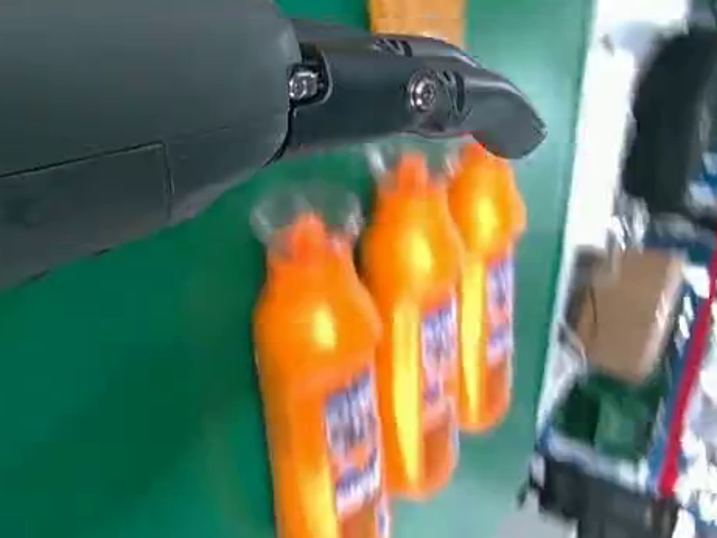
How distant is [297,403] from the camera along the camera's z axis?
0.395m

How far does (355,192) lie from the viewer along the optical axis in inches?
17.57

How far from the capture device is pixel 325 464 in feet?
1.368

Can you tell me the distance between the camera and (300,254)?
385mm

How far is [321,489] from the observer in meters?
0.424

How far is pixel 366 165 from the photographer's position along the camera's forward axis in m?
0.450

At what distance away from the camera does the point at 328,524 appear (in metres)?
0.436

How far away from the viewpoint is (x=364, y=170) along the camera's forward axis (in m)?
0.449

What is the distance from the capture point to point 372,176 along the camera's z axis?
45.7 cm
